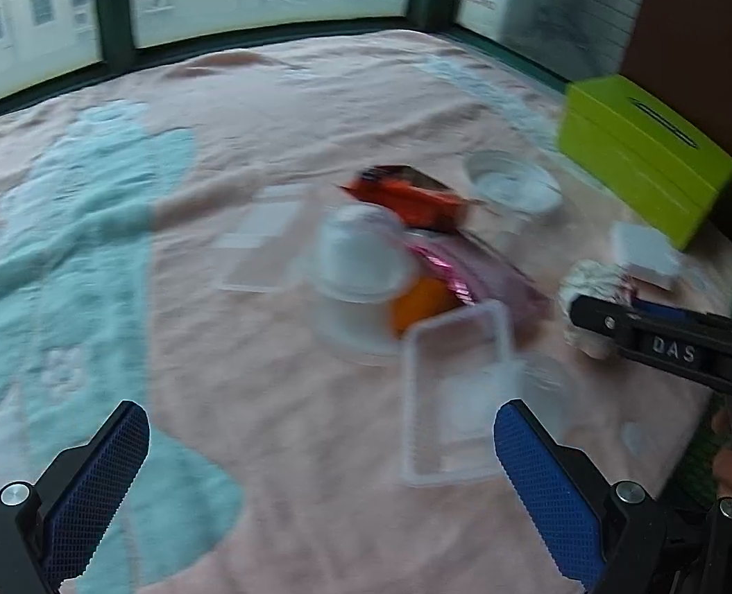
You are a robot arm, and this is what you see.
Between the spot at pixel 196,267 and the spot at pixel 354,427, which is at greater depth? Answer in a sentence. Answer: As for the spot at pixel 196,267 and the spot at pixel 354,427, the farther away is the spot at pixel 196,267.
Between the spot at pixel 490,95 and the spot at pixel 44,355, which is at greater depth? Answer in a sentence. Answer: As for the spot at pixel 490,95 and the spot at pixel 44,355, the farther away is the spot at pixel 490,95.
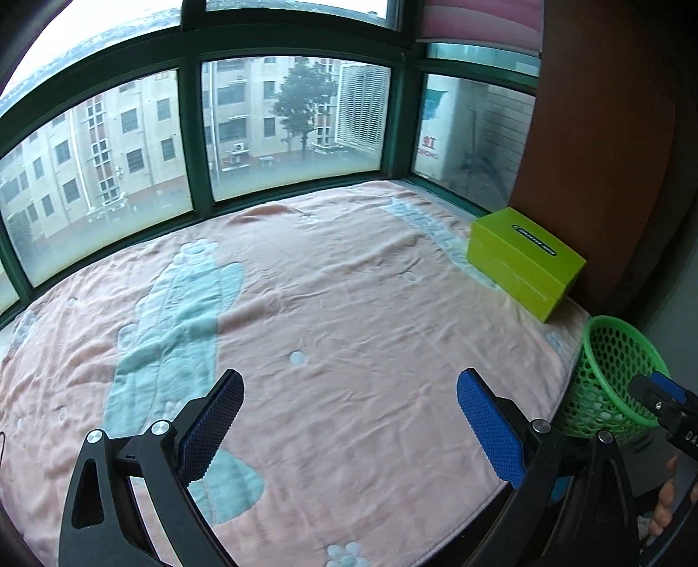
Between the spot at pixel 536,251 and the spot at pixel 186,338, which is at greater depth? Answer in a sentence. Answer: As for the spot at pixel 536,251 and the spot at pixel 186,338, the farther away is the spot at pixel 536,251.
Between the spot at pixel 178,204 and the spot at pixel 480,309, which is at greater depth? Answer in a sentence. Answer: As for the spot at pixel 178,204 and the spot at pixel 480,309, the farther away is the spot at pixel 178,204.
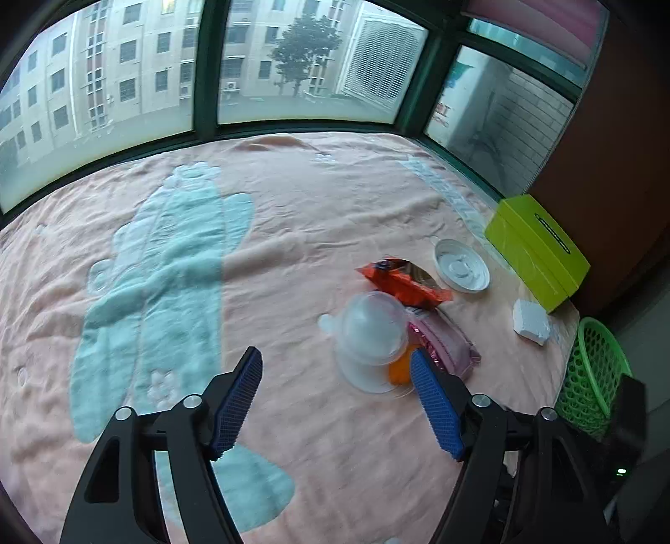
Between the spot at pixel 256,159 and the spot at pixel 122,329, which is at greater depth? Answer in a sentence. Answer: As for the spot at pixel 256,159 and the spot at pixel 122,329, the farther away is the spot at pixel 256,159.
Between the spot at pixel 214,323 and the spot at pixel 419,240, which is at greater depth? Answer in a sentence. Answer: As for the spot at pixel 214,323 and the spot at pixel 419,240, the farther away is the spot at pixel 419,240.
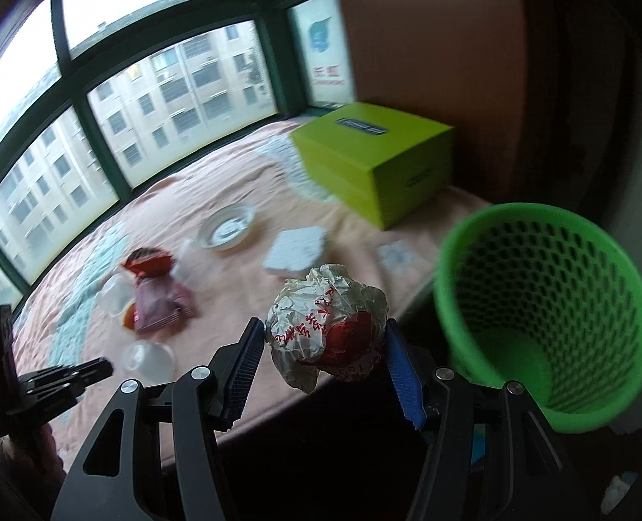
Between the spot at pixel 204,217 and the spot at pixel 185,283, which is at greater depth? Answer in a sentence. Answer: As for the spot at pixel 204,217 and the spot at pixel 185,283, the farther away is the spot at pixel 204,217.
Between the spot at pixel 227,341 and the spot at pixel 457,162, which is at greater depth? Answer in a sentence. Answer: As for the spot at pixel 227,341 and the spot at pixel 457,162, the farther away is the spot at pixel 457,162.
